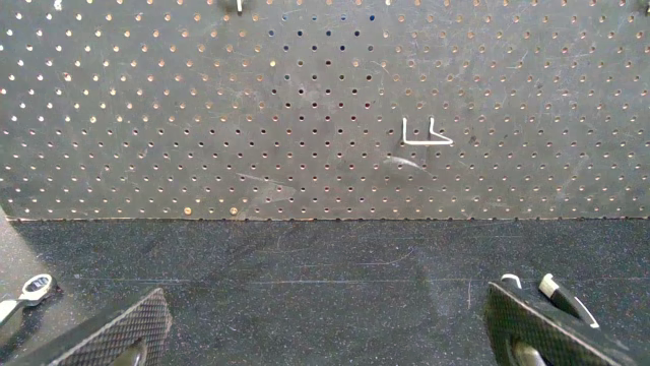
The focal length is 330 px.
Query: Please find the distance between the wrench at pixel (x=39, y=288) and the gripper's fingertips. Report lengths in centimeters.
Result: 30.6 cm
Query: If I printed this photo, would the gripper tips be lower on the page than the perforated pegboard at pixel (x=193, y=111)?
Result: yes
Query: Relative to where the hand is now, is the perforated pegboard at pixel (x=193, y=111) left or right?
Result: left
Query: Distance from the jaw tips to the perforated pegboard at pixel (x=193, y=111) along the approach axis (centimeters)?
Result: 24.1 cm
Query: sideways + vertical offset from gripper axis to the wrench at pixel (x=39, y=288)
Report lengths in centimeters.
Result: left by 24.8 cm / down by 13.0 cm
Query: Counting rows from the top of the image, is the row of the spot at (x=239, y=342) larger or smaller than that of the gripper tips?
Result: larger
